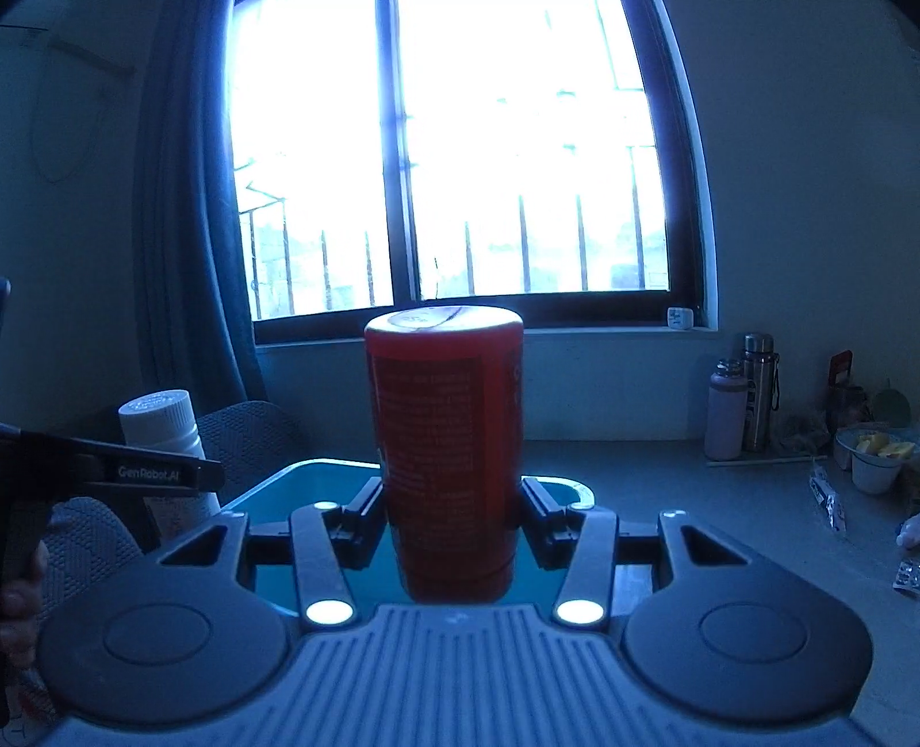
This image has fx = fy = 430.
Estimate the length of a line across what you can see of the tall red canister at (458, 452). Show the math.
True size ≈ 3.6 cm
Opposite edges: (380, 452), (520, 453)
Size in the image = √((520 − 380)² + (453 − 452)²) = 140 px
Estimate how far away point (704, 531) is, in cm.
7.5
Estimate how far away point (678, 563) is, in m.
0.06
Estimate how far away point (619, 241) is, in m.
0.97
